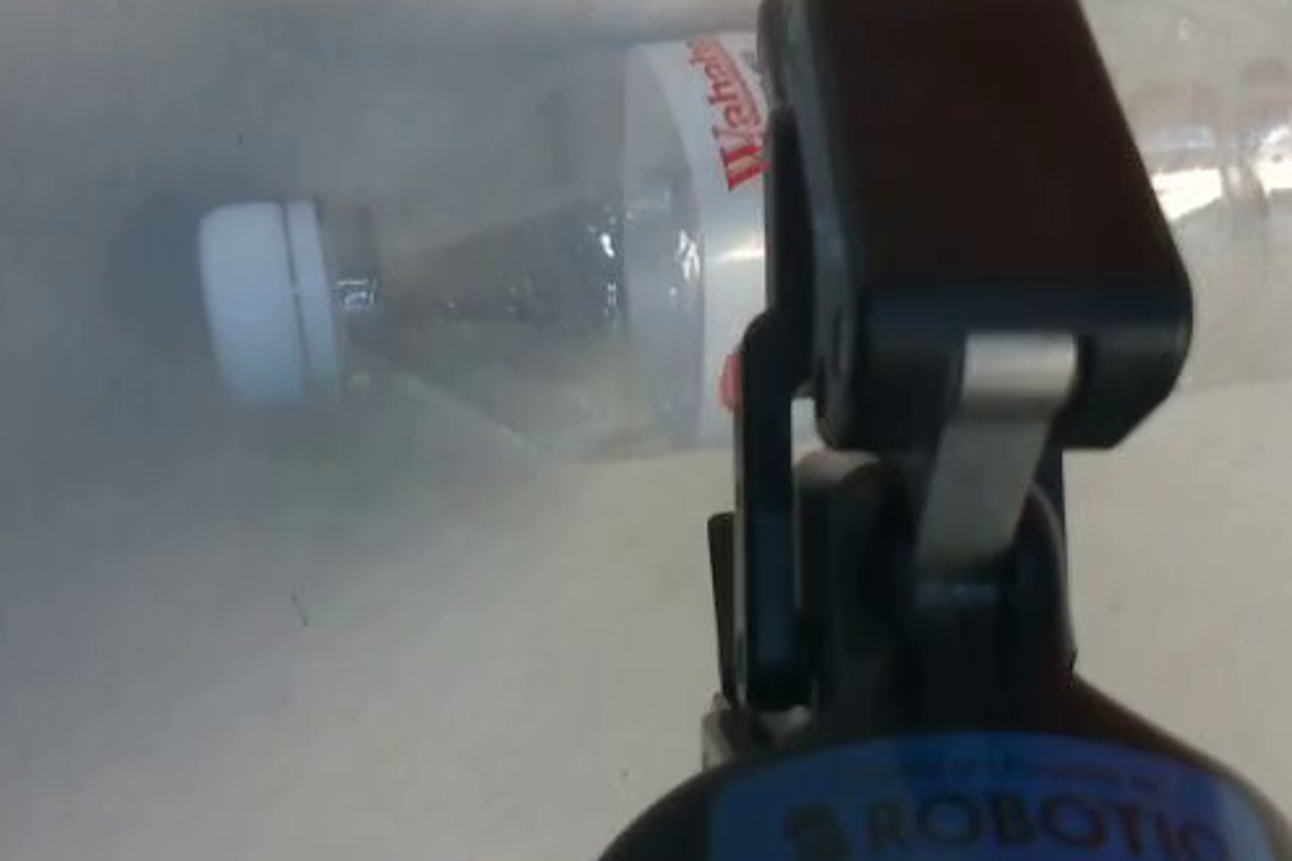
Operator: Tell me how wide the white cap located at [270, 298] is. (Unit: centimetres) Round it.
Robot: ~2 cm
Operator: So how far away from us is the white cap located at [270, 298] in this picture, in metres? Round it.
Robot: ~0.24 m
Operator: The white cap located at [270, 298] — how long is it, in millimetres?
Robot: ~31 mm
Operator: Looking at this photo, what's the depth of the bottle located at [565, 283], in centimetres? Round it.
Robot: ~24 cm
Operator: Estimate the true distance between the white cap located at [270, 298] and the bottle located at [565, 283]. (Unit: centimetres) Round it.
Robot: ~5 cm
